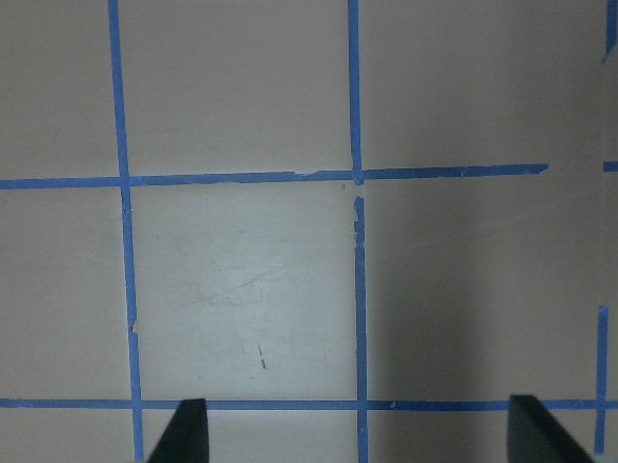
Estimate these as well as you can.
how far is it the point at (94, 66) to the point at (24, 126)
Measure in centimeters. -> 9.7
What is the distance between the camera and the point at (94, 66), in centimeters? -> 49.3
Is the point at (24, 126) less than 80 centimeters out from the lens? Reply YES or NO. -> YES
